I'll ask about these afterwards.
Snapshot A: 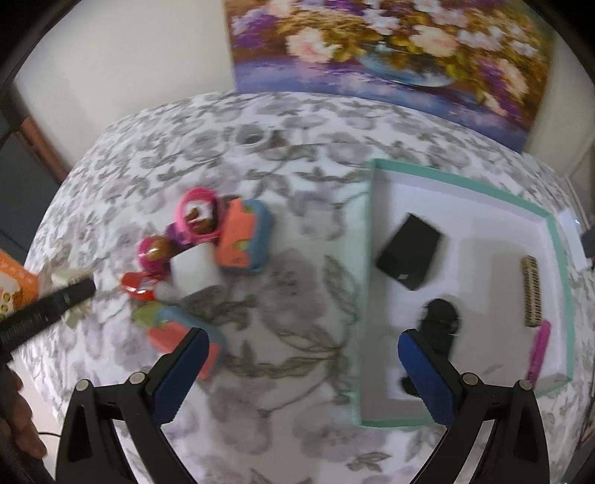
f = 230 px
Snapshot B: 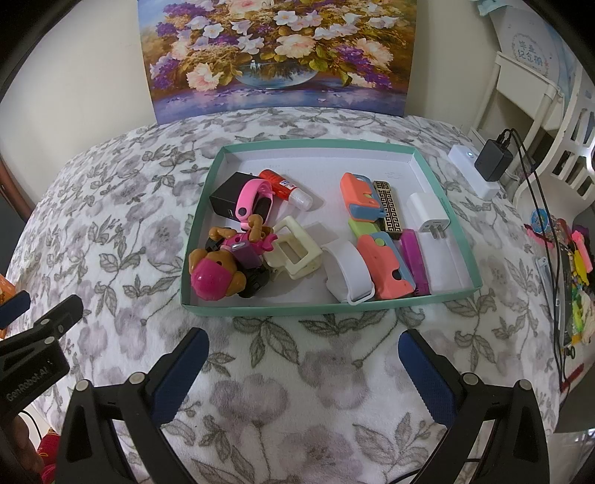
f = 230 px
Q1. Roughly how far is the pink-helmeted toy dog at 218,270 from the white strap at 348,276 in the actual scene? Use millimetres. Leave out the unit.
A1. 95

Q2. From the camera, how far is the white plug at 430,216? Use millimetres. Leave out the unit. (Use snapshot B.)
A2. 222

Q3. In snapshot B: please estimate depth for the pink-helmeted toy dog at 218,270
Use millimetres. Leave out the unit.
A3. 159

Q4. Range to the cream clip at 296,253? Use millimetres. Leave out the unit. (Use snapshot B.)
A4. 209

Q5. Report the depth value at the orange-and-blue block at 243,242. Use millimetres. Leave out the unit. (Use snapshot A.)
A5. 189

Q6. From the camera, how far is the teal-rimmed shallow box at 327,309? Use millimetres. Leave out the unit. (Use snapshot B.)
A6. 187

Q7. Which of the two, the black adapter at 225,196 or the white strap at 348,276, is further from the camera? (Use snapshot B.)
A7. black adapter

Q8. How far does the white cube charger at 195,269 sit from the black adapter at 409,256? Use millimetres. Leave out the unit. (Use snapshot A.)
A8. 169

